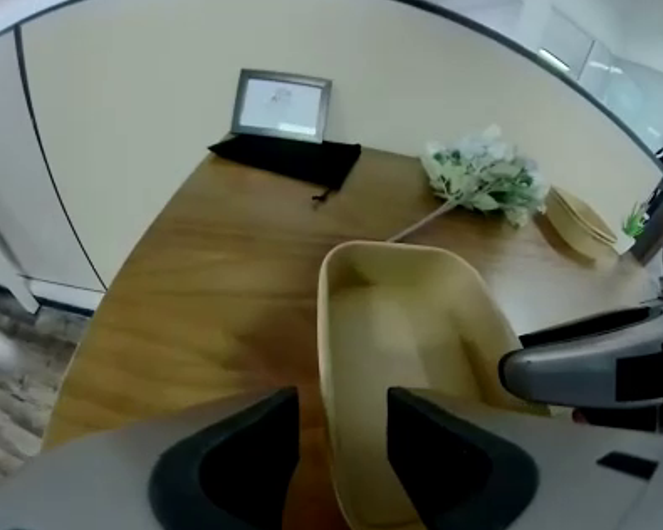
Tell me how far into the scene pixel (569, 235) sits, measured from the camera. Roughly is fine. 34 cm
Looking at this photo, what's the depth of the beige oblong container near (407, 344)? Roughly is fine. 14 cm
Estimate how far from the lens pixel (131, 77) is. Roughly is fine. 33 cm
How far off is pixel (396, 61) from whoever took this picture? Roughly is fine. 35 cm
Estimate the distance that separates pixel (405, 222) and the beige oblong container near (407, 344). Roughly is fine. 18 cm
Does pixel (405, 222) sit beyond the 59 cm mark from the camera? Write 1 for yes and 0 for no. 0
